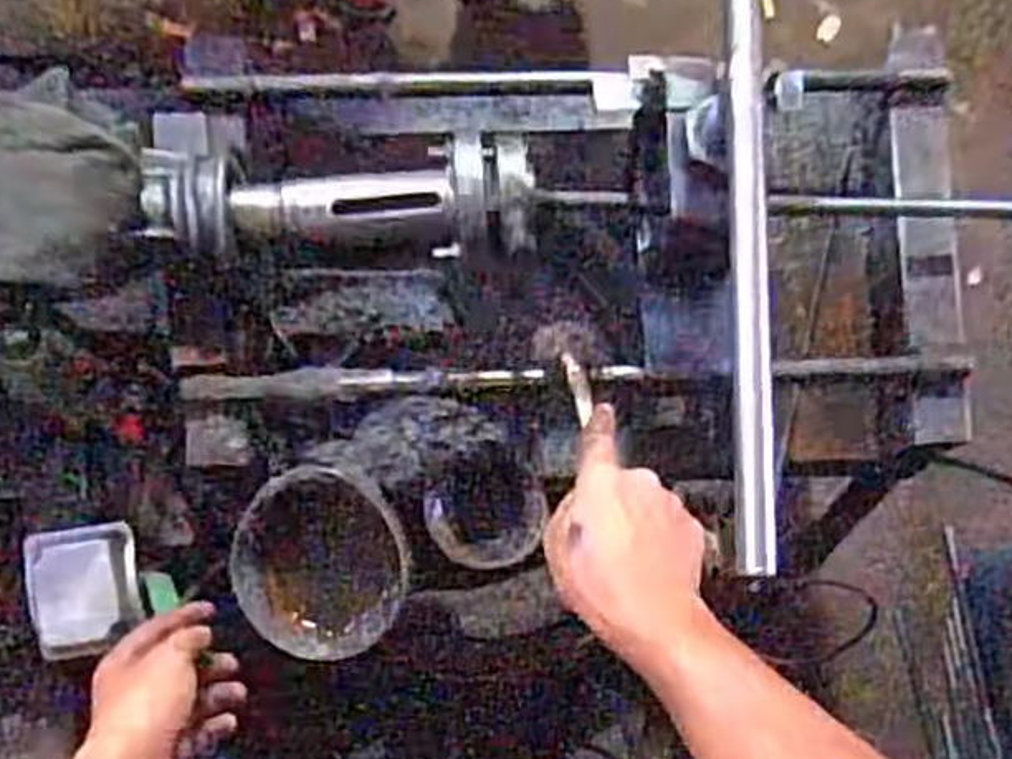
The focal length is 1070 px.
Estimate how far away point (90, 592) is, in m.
0.729
